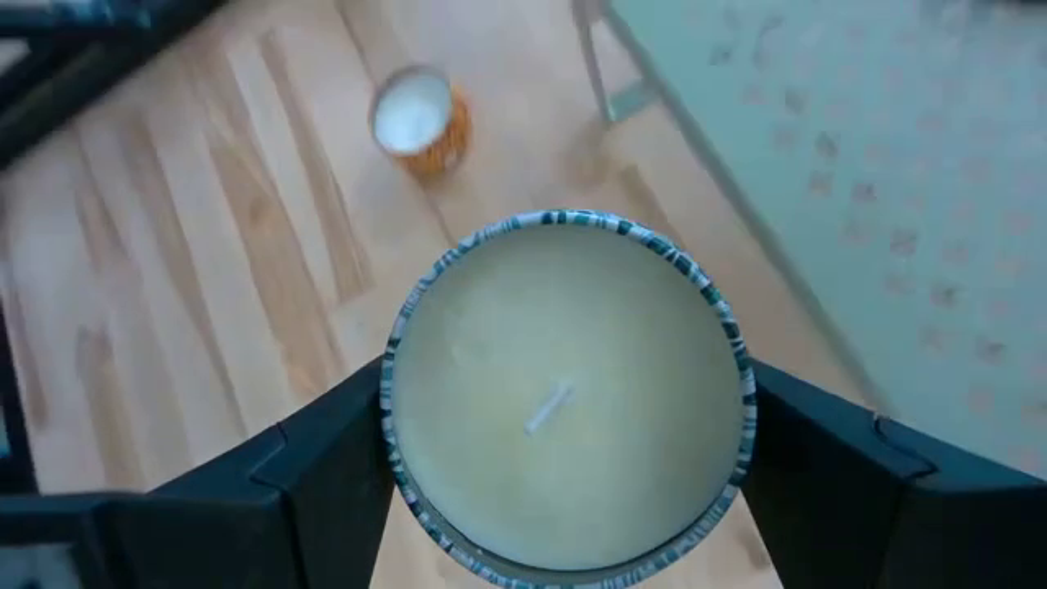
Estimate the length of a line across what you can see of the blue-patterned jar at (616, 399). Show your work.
True span ≈ 5.8 cm
Edge pixels: (381, 399), (754, 399)
Span in pixels = 754 - 381 = 373 px
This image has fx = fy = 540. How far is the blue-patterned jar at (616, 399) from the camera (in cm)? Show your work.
Depth = focal length × true span / span in pixels = 540 × 5.8 / 373 = 8.4 cm
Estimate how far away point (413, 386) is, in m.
0.086
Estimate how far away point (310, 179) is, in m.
0.377
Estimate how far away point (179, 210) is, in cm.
40.7
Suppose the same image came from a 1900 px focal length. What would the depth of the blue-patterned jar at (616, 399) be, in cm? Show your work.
Depth = focal length × true span / span in pixels = 1900 × 5.8 / 373 = 29.5 cm
